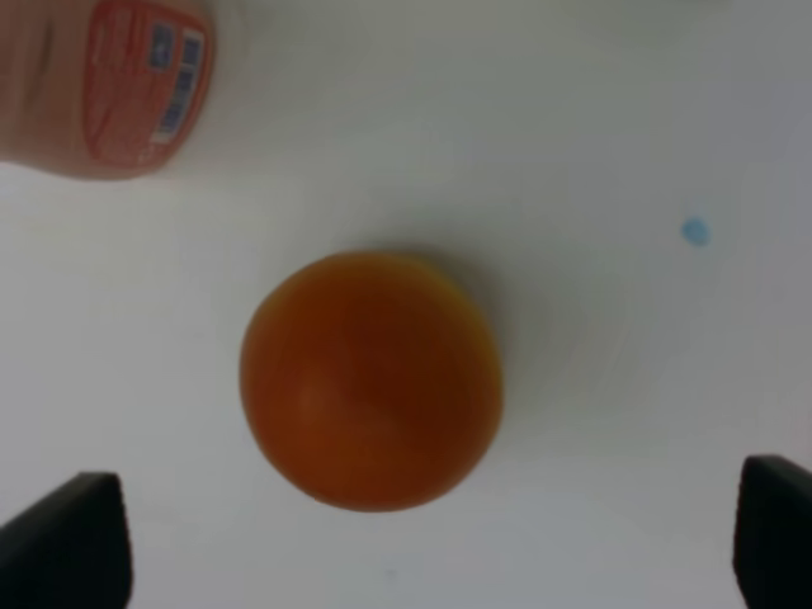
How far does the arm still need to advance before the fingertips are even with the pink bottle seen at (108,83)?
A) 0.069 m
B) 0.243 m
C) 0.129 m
A
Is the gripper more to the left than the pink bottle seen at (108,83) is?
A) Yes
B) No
B
